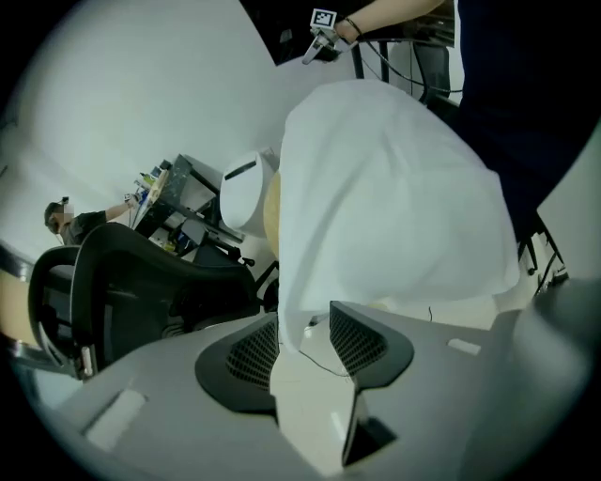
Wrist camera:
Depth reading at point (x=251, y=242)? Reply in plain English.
The depth is 132.5 centimetres.
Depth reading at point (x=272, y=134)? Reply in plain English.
The depth is 99.8 centimetres.
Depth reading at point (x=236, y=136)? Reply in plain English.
The depth is 91.3 centimetres.
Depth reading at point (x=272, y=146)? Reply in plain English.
The depth is 108.5 centimetres.
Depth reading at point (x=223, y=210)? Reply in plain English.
The depth is 91.7 centimetres.
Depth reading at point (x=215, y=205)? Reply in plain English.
The depth is 118.9 centimetres.
